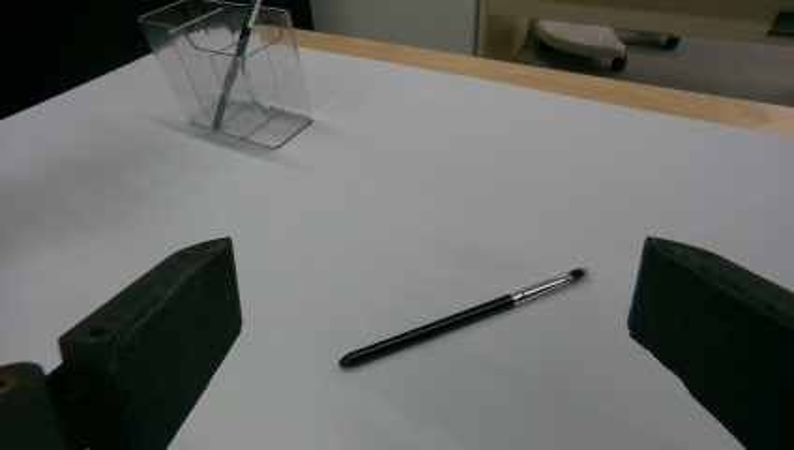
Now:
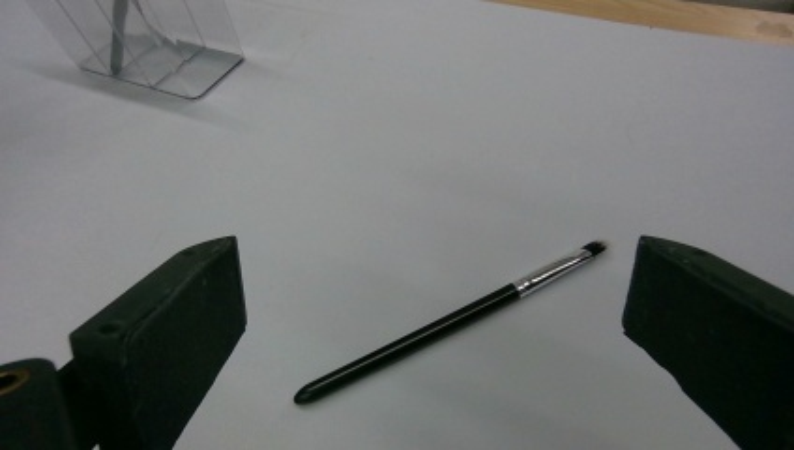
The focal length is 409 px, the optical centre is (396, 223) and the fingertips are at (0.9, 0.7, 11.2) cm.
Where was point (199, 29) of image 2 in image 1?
[281, 96]
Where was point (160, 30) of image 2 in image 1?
[254, 95]
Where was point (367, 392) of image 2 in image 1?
[395, 363]
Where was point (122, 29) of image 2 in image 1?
[228, 93]
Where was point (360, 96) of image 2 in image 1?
[401, 153]
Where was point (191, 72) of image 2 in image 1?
[273, 128]
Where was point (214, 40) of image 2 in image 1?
[291, 105]
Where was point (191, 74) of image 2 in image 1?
[273, 129]
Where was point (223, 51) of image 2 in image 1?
[298, 114]
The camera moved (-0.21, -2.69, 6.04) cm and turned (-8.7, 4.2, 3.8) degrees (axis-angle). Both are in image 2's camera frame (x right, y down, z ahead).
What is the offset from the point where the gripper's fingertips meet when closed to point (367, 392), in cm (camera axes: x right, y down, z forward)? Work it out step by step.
In image 1: (395, 363)
Lens distortion: small
Without the rotation = (395, 363) rotated by (8.7, -4.2, -3.8) degrees = (372, 298)
Parallax in y = 298 - 392 = -94 px
Pixels from centre = 298 - 223 = 75 px
Depth = (focal length * move down - pixels from centre * move ahead) / parallax = (409 * (-2.69) - 75 * 6.04) / (-94) = (-1100.21 - 453) / (-94) = -1553.21 / (-94) = 16.5 cm
Right of the camera = (x - centre x) * depth / focal length = (367 - 396) * 16.5 / 409 = -1.2 cm
Down from the camera = (y - centre y) * depth / focal length = (392 - 223) * 16.5 / 409 = 6.8 cm
From the fingertips = (right, down, depth) - fingertips = (-1.2, 6.8, 16.5) - (0.9, 0.7, 11.2) = (-2.1, 6.1, 5.3) cm
Between the fingers? no
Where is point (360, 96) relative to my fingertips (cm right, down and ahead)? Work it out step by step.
In image 1: (401, 153)
Lens distortion: small
Without the rotation = (401, 153) rotated by (8.7, -4.2, -3.8) degrees = (364, 87)
Parallax in y = 87 - 96 = -9 px, too small to triangulate
Estimated depth ~ 27.5 cm
Right of the camera = (x - centre x) * depth / focal length = (360 - 396) * 27.5 / 409 = -2.4 cm
Down from the camera = (y - centre y) * depth / focal length = (96 - 223) * 27.5 / 409 = -8.5 cm
From the fingertips = (right, down, depth) - fingertips = (-2.4, -8.5, 27.5) - (0.9, 0.7, 11.2) = (-3.3, -9.2, 16.3) cm
Between the fingers? no
